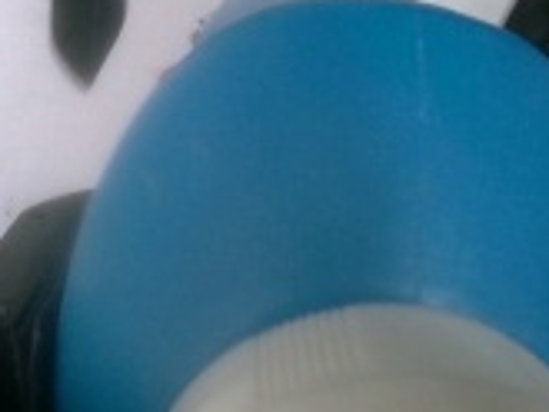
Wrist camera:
Q1. Could you check which is nearer to the camera, pixel [88, 141] or pixel [407, 240]?
A1. Pixel [407, 240].

Q2. Where along the depth axis is pixel [534, 280], counting from the camera (cm)?
A2. About 6.8 centimeters.

Q3. What's the camera depth reading for pixel [104, 290] (cm)?
A3. About 7.3 centimeters.

Q4. From the camera, how far is pixel [434, 207] (cm)?
A4. About 6.5 centimeters.

Q5. Estimate, in the real 3D scene, the distance from pixel [424, 300] to pixel [407, 240]. Use cm.
A5. About 0.5 centimeters.

